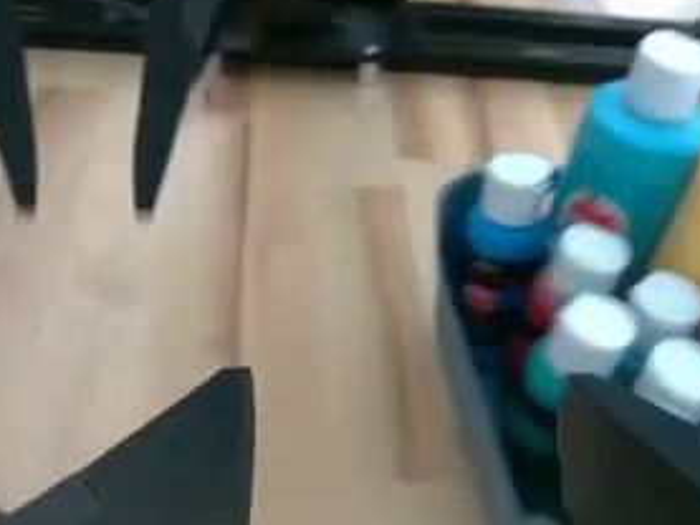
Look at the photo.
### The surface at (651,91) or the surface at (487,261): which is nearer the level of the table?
surface at (487,261)

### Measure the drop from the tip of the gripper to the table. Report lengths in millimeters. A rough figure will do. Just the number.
214

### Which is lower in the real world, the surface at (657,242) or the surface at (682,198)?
surface at (657,242)

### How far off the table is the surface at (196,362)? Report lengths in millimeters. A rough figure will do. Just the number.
0

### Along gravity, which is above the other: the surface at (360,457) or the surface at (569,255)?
surface at (569,255)

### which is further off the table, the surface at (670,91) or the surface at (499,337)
surface at (670,91)

